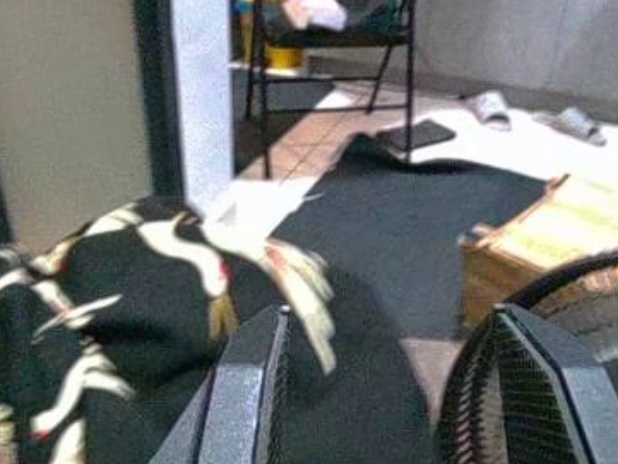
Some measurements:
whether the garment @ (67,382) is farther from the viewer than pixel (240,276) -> no
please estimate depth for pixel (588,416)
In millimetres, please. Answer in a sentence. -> Pixel (588,416) lies at roughly 81 mm from the camera.
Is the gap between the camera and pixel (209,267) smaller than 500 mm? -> yes
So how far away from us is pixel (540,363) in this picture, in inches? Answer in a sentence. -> Pixel (540,363) appears at a camera distance of 3.6 in.
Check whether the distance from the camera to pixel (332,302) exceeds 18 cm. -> yes
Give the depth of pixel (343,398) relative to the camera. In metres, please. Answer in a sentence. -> The range from the camera to pixel (343,398) is 0.350 m.
